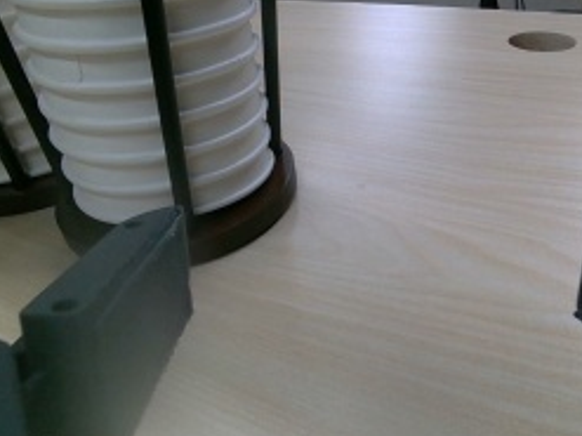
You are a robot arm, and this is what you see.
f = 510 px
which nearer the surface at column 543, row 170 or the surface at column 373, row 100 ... surface at column 543, row 170
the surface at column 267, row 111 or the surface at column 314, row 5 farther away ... surface at column 314, row 5
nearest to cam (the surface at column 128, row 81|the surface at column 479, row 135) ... surface at column 128, row 81
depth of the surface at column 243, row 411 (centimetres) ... 15.2
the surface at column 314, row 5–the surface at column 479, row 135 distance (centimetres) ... 32.4
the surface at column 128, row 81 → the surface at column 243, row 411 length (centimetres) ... 11.2
